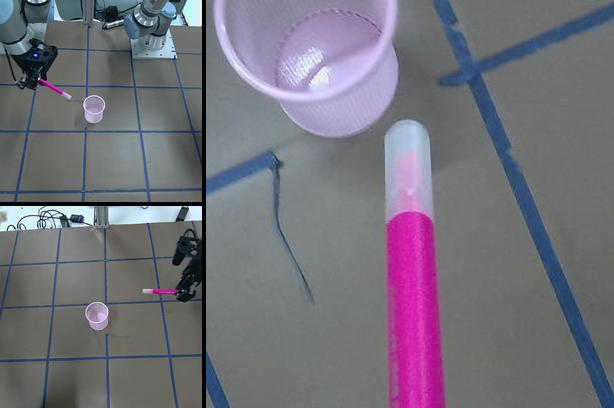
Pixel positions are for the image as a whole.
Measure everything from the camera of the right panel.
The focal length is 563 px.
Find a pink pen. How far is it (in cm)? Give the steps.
Pixel: (417, 343)
Endpoints: (388, 341), (441, 339)
Apparent span = √((441 − 388)² + (341 − 339)²) = 53 px
Physical span ≈ 1.5 cm
Depth = focal length × physical span / apparent span = 563 × 1.5 / 53 = 15.9 cm
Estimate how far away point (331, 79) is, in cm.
36.5
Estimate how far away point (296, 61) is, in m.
0.365
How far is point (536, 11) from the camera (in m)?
0.358
